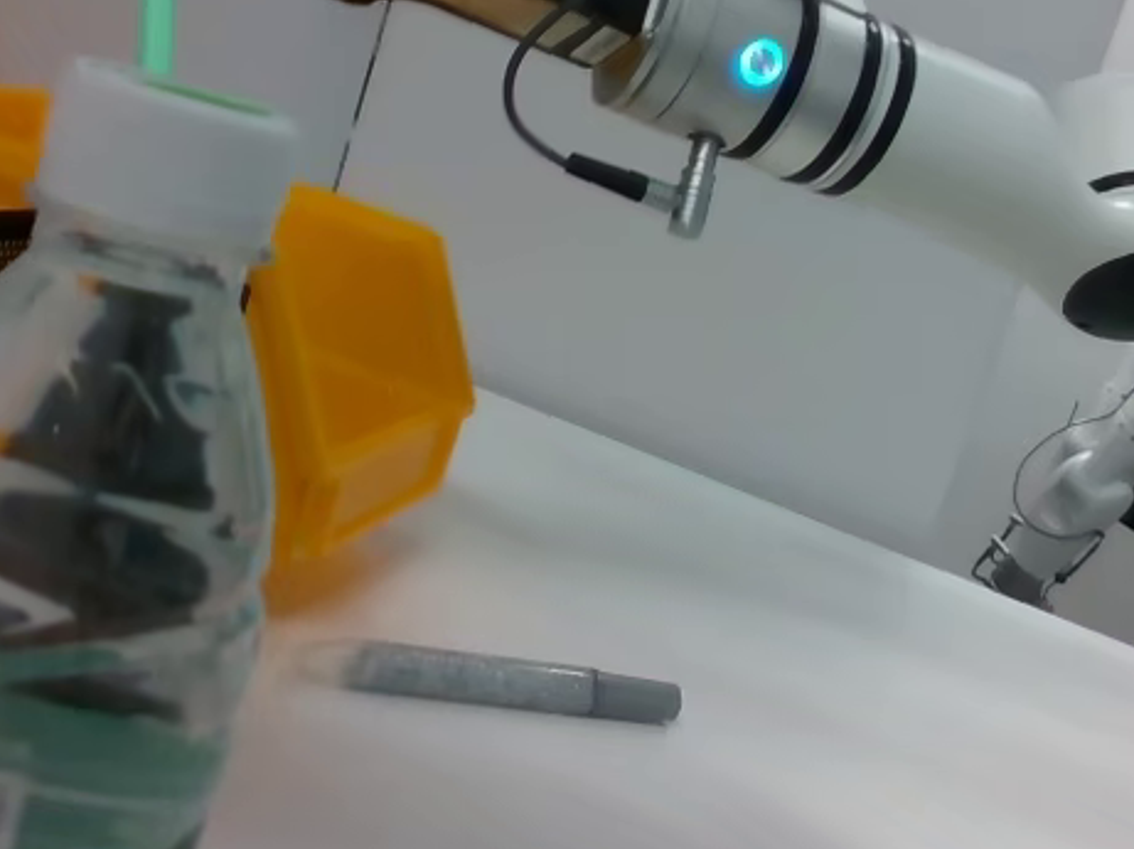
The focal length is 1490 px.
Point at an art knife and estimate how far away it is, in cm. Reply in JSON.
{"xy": [490, 680], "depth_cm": 46.9}
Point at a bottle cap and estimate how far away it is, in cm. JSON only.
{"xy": [158, 141], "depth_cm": 18.4}
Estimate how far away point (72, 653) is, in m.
0.18
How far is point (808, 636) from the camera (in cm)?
63.1
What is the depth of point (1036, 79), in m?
0.80
